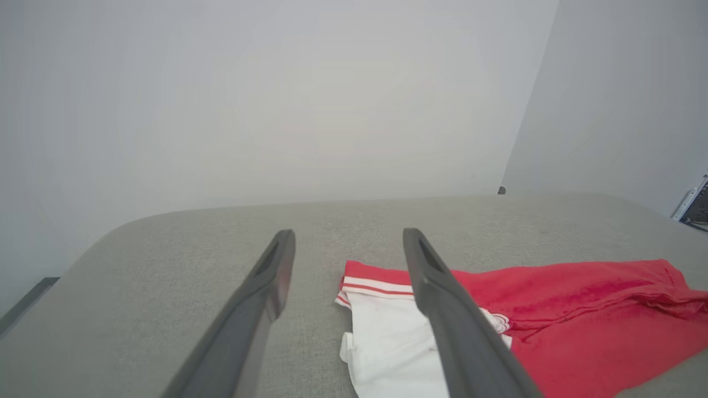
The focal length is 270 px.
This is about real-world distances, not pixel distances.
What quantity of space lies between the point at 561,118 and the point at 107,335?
3.463 ft

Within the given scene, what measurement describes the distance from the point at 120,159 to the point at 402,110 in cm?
72.2

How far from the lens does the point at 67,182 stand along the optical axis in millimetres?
673

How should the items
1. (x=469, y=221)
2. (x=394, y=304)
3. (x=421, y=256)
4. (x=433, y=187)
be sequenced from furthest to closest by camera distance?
(x=433, y=187) > (x=469, y=221) > (x=394, y=304) > (x=421, y=256)

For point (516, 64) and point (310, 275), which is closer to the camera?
point (310, 275)

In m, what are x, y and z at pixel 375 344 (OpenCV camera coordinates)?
(0.020, 0.132, 0.231)

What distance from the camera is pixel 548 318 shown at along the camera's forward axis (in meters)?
0.269

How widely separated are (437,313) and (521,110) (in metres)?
0.853

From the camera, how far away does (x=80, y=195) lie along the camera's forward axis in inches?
27.32

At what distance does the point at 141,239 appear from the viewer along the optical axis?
42.0cm

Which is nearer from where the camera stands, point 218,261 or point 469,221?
point 218,261

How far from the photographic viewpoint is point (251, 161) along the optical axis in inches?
27.98

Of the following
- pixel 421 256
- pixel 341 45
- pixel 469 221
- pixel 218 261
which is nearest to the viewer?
pixel 421 256

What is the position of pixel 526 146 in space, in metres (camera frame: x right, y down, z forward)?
(0.553, -0.142, 0.857)

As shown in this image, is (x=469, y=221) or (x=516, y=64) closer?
(x=469, y=221)

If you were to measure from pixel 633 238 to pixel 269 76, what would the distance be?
761mm

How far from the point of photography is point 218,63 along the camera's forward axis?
59.2 cm

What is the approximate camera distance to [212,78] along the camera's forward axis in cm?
60.5

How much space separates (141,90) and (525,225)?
82.1 cm

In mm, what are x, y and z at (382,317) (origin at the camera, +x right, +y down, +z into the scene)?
(28, 119, 254)

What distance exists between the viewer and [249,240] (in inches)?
15.78

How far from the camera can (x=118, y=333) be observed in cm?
26.2

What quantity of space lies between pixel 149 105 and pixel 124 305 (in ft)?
1.643
